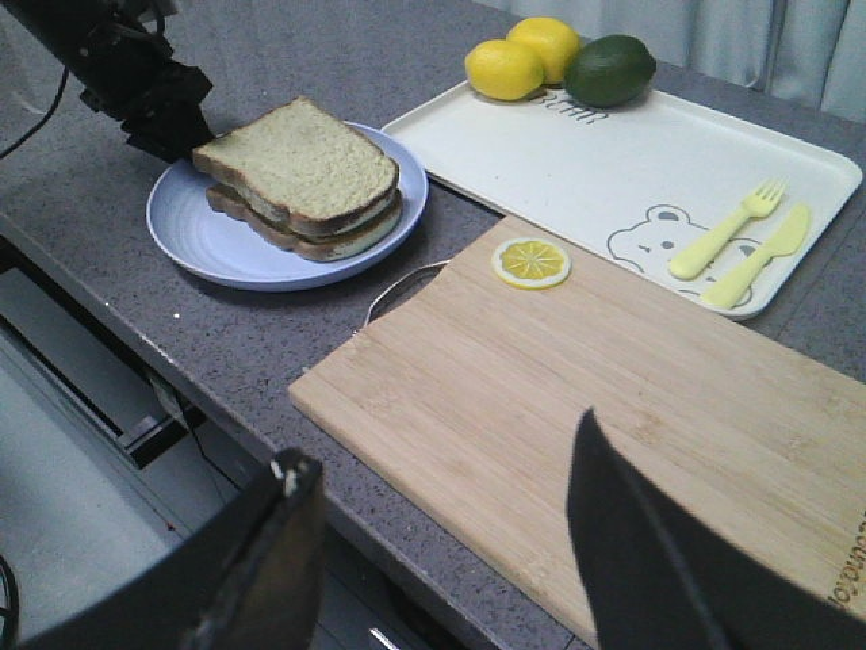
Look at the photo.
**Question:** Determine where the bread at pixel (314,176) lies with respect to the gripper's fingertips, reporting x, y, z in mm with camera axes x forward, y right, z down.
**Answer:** (400, -92, -135)

